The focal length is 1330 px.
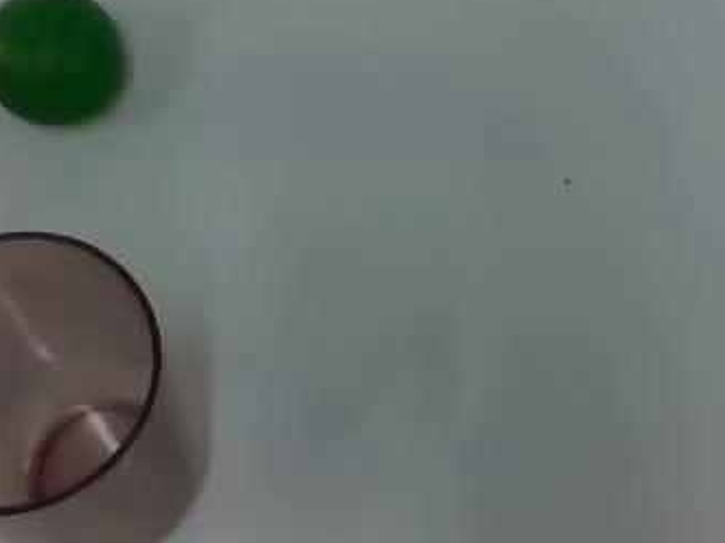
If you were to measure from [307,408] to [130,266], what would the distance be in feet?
0.250

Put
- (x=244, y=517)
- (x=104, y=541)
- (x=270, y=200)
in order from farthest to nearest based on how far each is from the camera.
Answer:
(x=270, y=200) > (x=244, y=517) > (x=104, y=541)

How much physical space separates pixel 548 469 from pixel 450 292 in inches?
2.54

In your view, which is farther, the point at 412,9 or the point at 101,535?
the point at 412,9

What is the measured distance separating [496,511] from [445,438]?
0.087 feet

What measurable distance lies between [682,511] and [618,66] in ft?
0.503

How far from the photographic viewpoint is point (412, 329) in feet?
1.367

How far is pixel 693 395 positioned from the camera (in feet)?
1.326

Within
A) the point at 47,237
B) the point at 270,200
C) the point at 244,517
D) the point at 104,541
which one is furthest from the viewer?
the point at 270,200

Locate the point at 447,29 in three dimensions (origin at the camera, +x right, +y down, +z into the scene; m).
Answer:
(0.029, -0.083, 0.462)

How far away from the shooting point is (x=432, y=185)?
437 mm

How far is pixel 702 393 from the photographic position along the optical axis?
0.404 meters

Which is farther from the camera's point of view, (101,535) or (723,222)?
(723,222)

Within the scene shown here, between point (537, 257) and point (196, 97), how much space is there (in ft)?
0.421

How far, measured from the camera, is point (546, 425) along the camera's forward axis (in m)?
0.402

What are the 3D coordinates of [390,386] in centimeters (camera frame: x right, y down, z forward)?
(0.9, 3.5, 40.9)

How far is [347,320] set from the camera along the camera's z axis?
16.48 inches

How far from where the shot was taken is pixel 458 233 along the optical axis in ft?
1.410

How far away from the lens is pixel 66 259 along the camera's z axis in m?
0.326

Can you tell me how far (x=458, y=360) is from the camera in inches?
16.21

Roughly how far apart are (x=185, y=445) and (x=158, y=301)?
72mm

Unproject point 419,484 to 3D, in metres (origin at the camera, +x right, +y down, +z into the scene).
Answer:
(0.017, 0.064, 0.396)

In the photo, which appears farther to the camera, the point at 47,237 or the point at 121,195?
the point at 121,195
